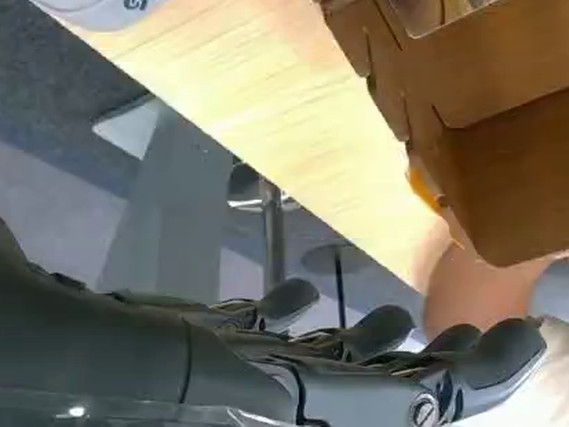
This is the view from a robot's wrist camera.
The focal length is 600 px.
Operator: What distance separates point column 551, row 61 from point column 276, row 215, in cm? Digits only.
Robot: 159.0
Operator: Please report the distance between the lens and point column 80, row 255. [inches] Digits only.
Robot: 91.2
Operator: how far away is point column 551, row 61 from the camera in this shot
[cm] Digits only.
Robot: 21.9
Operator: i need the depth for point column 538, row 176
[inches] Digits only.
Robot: 8.7
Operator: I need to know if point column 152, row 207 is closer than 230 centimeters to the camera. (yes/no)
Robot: Yes.
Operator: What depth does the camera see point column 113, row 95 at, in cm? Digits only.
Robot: 154.3
